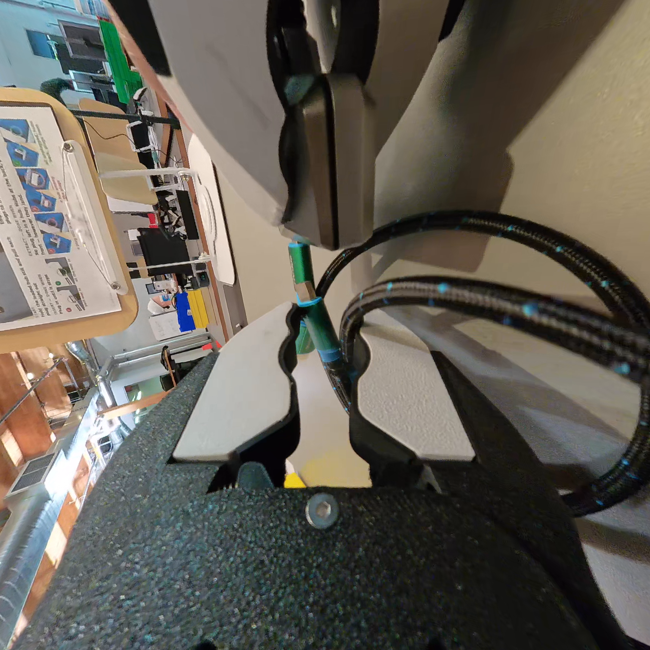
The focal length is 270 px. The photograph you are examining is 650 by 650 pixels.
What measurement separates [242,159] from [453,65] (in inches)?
3.27

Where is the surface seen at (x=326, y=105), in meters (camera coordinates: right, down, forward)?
(0.000, -0.050, 0.063)

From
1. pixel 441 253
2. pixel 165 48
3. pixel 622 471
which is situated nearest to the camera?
pixel 165 48

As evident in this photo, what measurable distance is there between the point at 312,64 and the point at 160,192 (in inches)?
88.23

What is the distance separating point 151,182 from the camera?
1512 millimetres

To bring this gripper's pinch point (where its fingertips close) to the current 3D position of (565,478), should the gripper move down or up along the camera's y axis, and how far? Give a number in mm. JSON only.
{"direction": "down", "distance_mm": 64}

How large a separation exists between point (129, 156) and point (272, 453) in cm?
226.0

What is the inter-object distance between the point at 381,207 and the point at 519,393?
10.3cm

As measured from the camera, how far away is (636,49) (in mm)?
62

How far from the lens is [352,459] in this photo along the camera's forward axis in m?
0.23

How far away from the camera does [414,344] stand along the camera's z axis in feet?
0.32

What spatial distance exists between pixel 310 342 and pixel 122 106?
376.1 centimetres

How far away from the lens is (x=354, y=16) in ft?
0.22

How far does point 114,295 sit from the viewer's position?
0.44m

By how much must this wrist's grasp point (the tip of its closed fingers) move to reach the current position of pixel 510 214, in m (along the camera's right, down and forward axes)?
(0.063, -0.027, -0.053)

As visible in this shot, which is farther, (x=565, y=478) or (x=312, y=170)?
(x=565, y=478)

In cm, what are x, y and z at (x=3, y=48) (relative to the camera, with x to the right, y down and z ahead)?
(-582.1, -499.4, 493.3)

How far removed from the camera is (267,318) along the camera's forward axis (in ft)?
0.36

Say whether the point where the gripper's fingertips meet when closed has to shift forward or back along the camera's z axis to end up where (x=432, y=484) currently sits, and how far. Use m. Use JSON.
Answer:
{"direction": "back", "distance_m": 0.085}

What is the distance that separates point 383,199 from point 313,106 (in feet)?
0.26

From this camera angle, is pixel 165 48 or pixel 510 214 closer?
pixel 165 48

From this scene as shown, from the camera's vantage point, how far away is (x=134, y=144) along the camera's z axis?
1.71 metres

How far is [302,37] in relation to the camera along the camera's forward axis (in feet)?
0.27

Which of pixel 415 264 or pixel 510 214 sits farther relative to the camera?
pixel 415 264

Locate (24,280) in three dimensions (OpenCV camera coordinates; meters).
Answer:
(-0.435, -0.064, 0.395)

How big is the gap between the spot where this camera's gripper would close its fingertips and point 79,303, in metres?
0.47

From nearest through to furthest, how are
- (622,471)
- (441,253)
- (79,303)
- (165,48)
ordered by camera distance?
(165,48)
(622,471)
(441,253)
(79,303)
